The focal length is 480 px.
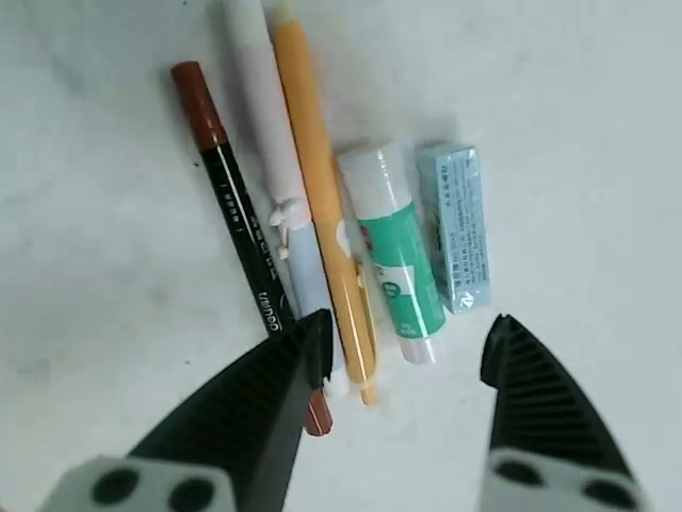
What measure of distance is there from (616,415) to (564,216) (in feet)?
0.33

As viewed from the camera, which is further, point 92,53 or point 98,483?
point 92,53

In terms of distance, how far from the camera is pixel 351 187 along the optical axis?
166 mm

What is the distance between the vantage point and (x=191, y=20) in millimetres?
154

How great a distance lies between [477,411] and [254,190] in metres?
0.13

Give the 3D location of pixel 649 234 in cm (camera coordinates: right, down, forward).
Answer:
(12.3, -0.9, 20.0)

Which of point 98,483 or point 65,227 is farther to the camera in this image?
point 65,227

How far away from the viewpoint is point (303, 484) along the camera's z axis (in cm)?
20.4

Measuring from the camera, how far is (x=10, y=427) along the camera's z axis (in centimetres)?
17.8

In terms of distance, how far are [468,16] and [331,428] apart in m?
0.17

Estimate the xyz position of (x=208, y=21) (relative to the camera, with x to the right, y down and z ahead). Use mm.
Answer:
(-46, -75, 155)

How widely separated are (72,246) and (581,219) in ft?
0.62

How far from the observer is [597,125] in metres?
0.18

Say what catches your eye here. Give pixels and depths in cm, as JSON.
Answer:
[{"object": "glue stick", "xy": [396, 245], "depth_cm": 16.7}, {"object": "white pen", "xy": [272, 160], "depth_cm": 15.9}, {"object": "pale blue eraser", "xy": [458, 224], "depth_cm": 17.0}, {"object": "orange pen", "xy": [321, 204], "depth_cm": 16.4}, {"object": "black pen", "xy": [240, 228], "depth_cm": 16.1}]

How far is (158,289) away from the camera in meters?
0.17

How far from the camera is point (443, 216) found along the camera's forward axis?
0.17m

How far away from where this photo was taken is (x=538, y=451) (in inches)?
3.24
